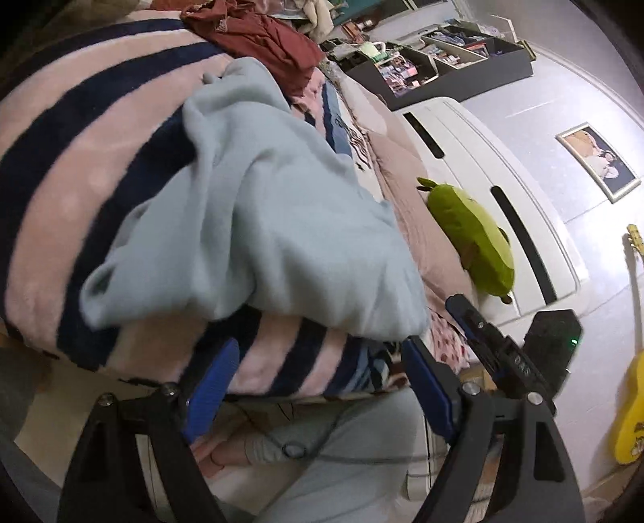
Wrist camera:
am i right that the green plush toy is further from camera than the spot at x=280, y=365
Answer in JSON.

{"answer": true}

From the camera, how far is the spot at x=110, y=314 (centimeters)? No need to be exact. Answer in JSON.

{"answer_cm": 6}

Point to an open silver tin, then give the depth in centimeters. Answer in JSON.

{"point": null, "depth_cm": null}

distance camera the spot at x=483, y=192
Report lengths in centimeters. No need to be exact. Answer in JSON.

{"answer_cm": 83}

